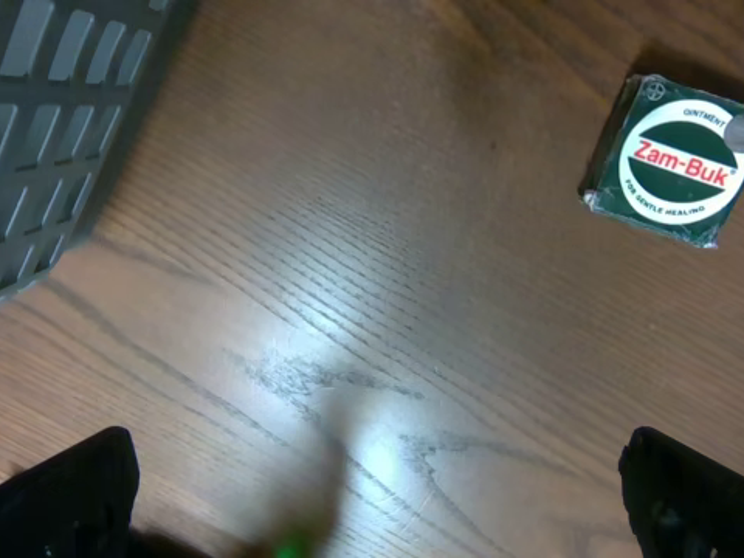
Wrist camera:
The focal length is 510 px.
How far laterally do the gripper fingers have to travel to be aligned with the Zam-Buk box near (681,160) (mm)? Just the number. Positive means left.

-140

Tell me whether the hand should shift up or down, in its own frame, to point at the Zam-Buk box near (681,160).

up

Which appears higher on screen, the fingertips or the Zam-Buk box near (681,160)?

the Zam-Buk box near (681,160)

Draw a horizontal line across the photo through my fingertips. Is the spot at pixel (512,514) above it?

no

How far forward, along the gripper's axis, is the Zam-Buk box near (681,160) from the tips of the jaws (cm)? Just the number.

15.8

